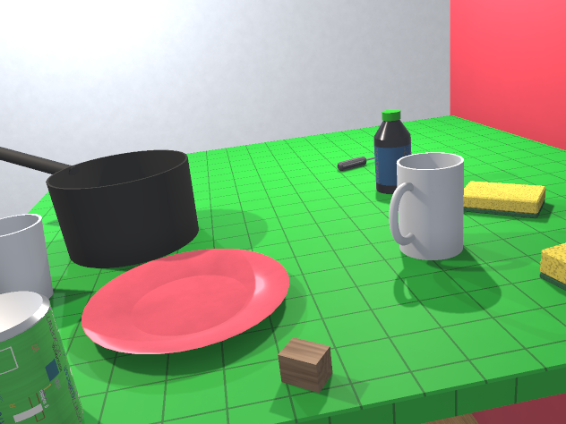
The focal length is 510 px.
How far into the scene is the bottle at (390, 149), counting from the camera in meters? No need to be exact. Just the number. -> 0.82
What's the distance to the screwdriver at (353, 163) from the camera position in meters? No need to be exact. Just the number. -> 1.00
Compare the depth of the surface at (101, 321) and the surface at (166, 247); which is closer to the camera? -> surface at (101, 321)
